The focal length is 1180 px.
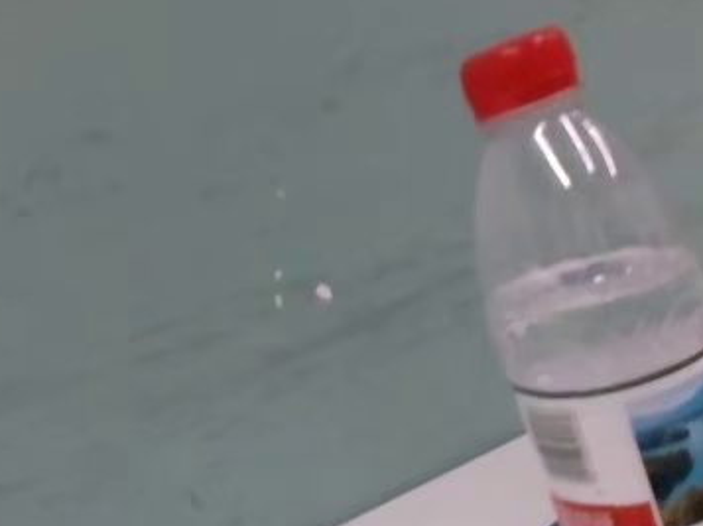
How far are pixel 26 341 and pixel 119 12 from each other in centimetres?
16.7

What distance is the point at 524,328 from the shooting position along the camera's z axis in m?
0.35

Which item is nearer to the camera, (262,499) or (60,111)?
(60,111)

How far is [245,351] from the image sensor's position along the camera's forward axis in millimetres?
616

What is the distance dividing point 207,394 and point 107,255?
90 mm

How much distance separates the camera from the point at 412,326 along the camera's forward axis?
660 millimetres

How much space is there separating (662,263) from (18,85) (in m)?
0.34

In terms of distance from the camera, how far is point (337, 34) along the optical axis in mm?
636

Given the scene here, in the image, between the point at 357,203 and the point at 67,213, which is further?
the point at 357,203

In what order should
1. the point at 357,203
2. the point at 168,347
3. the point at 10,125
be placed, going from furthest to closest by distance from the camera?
1. the point at 357,203
2. the point at 168,347
3. the point at 10,125

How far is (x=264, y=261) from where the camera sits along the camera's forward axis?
620 mm

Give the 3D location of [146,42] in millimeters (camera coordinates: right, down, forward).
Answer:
(-102, -109, 589)

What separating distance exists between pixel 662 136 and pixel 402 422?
238 mm

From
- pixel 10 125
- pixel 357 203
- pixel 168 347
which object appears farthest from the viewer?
pixel 357 203

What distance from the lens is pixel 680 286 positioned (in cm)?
34.5

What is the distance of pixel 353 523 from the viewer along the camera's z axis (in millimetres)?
637

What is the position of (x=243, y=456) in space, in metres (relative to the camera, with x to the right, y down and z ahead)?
(-0.057, 0.102, 0.616)

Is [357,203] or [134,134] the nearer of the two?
[134,134]

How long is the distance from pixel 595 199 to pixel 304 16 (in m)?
0.32

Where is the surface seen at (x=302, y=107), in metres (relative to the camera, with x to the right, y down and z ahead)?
(-0.026, -0.082, 0.627)

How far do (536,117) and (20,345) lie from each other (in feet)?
1.03

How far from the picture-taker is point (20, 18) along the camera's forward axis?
56.1 centimetres

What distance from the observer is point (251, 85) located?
0.61 m
